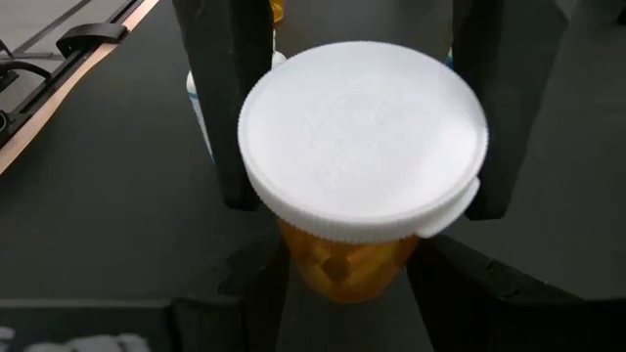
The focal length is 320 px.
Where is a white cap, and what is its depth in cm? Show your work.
Position in the image: (364, 125)
Endpoints: (239, 142), (486, 142)
Span in the image = 486 - 239 = 247 px
Physical span: about 4.7 cm
Depth = focal length * physical span / span in the image = 320 * 4.7 / 247 = 6.1 cm
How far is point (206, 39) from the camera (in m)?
0.073
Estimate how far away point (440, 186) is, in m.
0.055
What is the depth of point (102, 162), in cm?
20.3
